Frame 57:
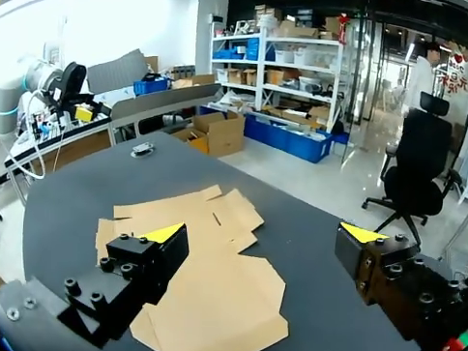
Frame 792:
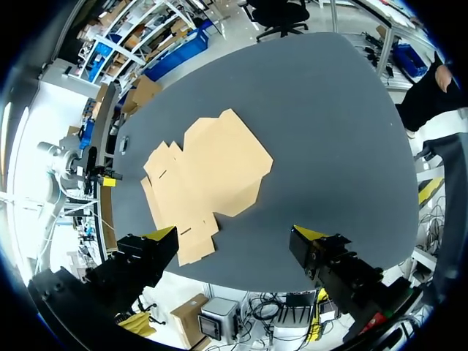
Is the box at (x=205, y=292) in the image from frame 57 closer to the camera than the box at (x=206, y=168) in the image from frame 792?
yes
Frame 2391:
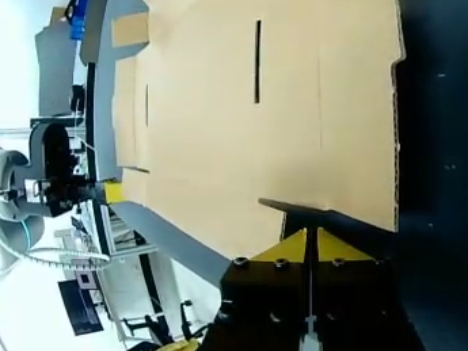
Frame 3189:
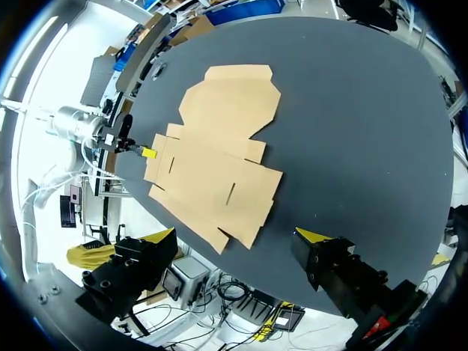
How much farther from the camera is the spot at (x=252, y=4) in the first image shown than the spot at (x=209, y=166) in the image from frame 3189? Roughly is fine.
2637 mm
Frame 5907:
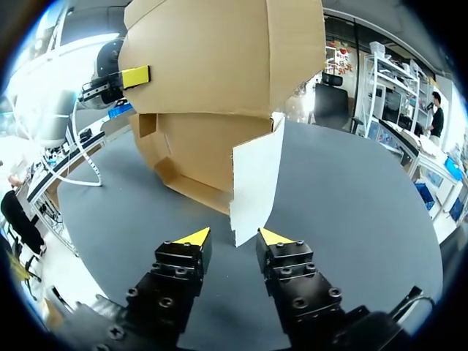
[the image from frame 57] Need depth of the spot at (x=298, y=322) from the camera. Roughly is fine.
approx. 241 mm
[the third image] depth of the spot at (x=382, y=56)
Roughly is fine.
approx. 69 mm
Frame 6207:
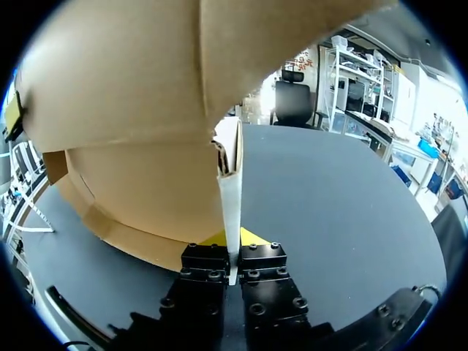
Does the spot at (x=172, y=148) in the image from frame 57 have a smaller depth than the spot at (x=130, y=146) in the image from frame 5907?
no
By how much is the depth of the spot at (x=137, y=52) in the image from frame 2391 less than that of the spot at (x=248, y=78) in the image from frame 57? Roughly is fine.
2535 mm
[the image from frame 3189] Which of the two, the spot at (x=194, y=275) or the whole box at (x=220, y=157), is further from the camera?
the spot at (x=194, y=275)
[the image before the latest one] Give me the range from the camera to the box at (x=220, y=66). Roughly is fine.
approx. 97 mm
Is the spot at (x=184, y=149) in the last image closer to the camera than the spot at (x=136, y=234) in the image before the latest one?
yes
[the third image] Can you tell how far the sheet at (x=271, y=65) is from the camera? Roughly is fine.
approx. 127 mm
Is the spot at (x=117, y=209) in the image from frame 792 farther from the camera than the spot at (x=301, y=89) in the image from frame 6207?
no
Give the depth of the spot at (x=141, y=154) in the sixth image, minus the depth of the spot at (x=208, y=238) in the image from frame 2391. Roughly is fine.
-109 mm
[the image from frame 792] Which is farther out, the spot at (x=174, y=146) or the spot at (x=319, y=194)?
the spot at (x=174, y=146)
